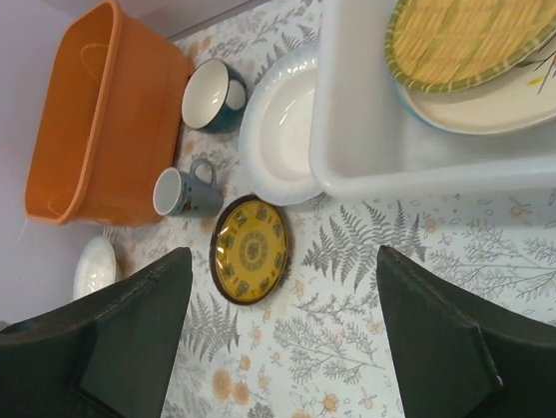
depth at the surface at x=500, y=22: 12 inches
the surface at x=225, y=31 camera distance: 27 inches
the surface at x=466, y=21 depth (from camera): 13 inches
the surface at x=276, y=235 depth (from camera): 21 inches
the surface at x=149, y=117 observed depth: 26 inches
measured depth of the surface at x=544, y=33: 11 inches
